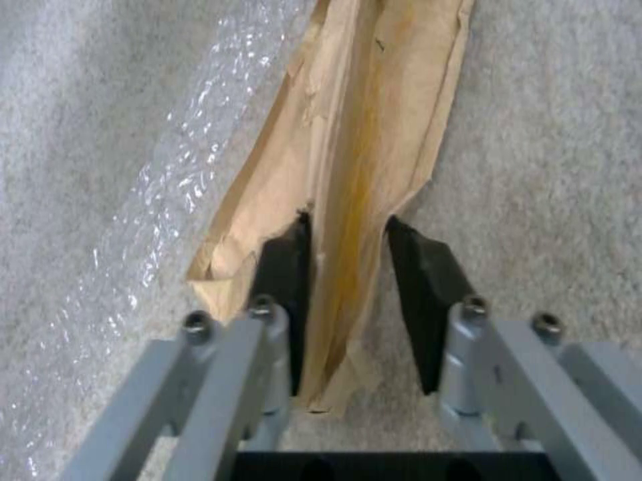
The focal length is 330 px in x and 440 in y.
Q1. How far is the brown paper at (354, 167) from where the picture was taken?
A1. Roughly 138 millimetres from the viewpoint.

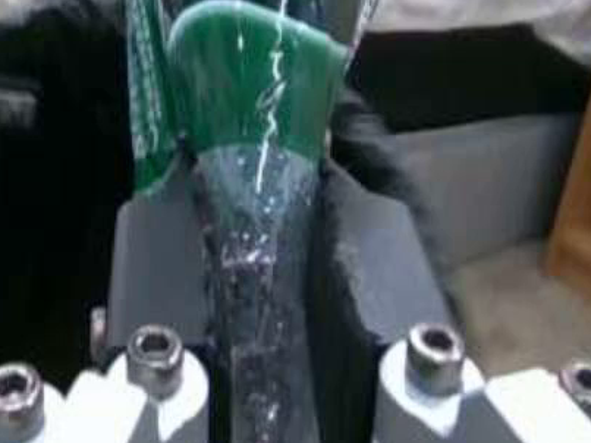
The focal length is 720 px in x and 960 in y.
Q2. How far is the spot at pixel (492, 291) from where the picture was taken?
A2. Roughly 1235 millimetres from the viewpoint.

